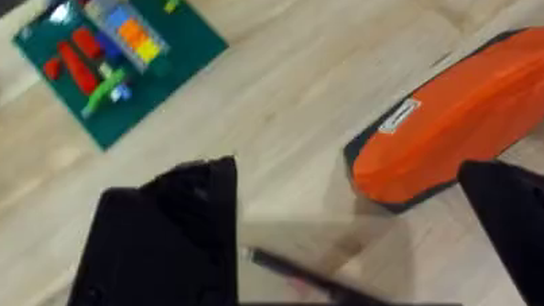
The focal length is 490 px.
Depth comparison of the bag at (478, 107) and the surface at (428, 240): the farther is the surface at (428, 240).
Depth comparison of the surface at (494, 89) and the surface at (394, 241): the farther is the surface at (394, 241).
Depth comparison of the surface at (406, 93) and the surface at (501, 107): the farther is the surface at (406, 93).
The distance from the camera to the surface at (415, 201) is 45 cm.
